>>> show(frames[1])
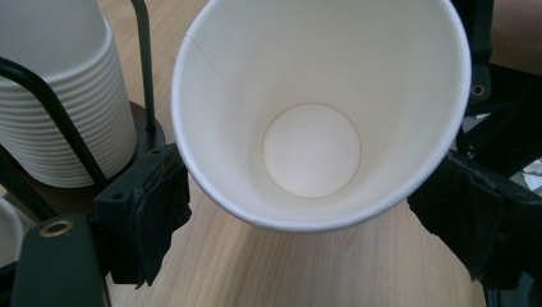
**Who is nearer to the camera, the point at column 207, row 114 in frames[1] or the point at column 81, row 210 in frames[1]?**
The point at column 207, row 114 in frames[1], I think.

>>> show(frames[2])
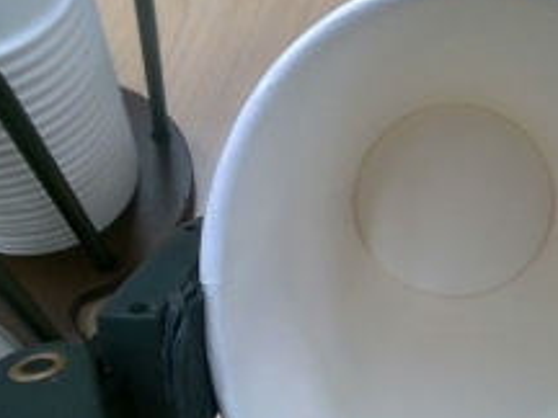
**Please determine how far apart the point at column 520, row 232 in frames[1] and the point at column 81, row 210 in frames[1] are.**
Around 0.220 meters.

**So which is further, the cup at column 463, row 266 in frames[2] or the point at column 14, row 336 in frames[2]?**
The point at column 14, row 336 in frames[2] is the farther one.

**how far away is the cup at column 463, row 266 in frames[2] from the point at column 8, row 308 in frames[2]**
About 0.122 meters.

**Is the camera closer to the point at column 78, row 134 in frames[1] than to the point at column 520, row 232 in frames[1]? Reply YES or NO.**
NO

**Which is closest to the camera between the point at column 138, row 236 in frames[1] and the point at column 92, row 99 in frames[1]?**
It's the point at column 138, row 236 in frames[1].

